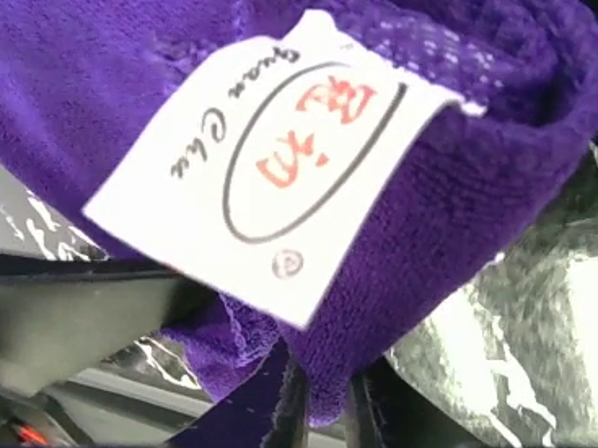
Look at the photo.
[request] Identify whichever of the spot at pixel (574, 271) and the spot at pixel (255, 437) lies farther from the camera.
[reply] The spot at pixel (574, 271).
[request] What is the depth value of the spot at pixel (430, 57)?
[reply] 0.091 m.
[request] camera-to-spot at pixel (7, 189) minus camera-to-spot at pixel (453, 227)?
[reply] 0.144 m.
[request] Where along the depth axis is the spot at pixel (432, 210), counting from the camera?
[reply] 0.090 m.
[request] Tell me the distance from the viewpoint to the spot at pixel (543, 111).
[reply] 0.088 m.
[request] How far apart, point to point, are the spot at pixel (543, 111) and the spot at pixel (453, 227)?
[reply] 0.020 m.
